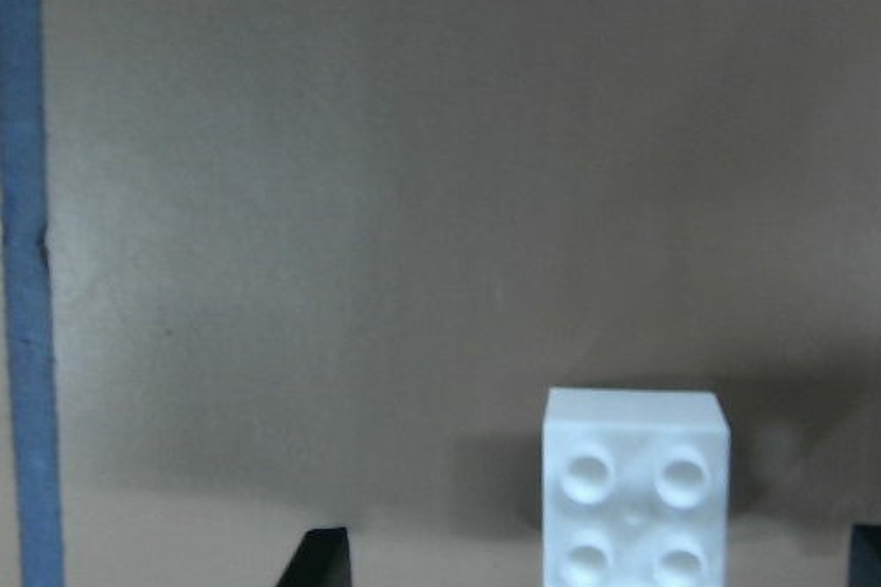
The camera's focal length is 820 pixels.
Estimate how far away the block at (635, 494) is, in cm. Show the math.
Actual span: about 3.1 cm
Edges: (543, 491), (726, 497)
Span in pixels = sqrt((726 - 543)^2 + (497 - 491)^2) = 183 px
Depth = focal length * actual span / span in pixels = 820 * 3.1 / 183 = 13.9 cm
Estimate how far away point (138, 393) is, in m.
0.169
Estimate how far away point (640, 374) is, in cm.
16.1
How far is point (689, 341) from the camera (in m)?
0.160
